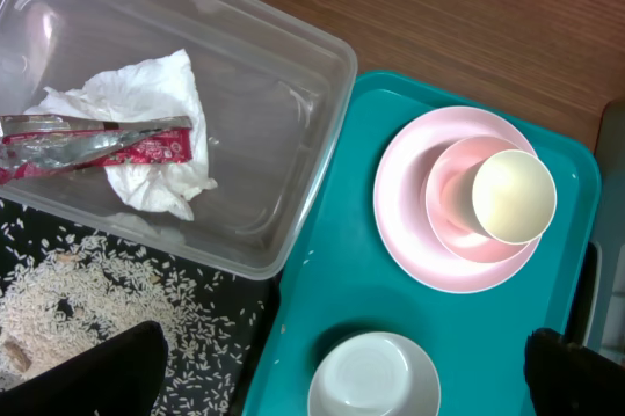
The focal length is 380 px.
Sideways adjustment for the white bowl at x=376, y=378 in m? Reply in plain English.
Just about 0.028m to the right.
The white bowl at x=376, y=378: how far in front of the fingers, along the direction the hand points in m? Reply in plain English.
About 0.191m.
For the next grasp on the white napkin at x=146, y=92, shift left or shift right? Reply in plain English.
The white napkin at x=146, y=92? left.
What's the straight-line gap from fingertip to the teal tray at x=350, y=294 in m? Reply in plain English.
0.285m from the fingertips.
Moving forward 0.6m along where it's aimed, does the hand stay short of the white napkin at x=146, y=92? (Y/N)
N
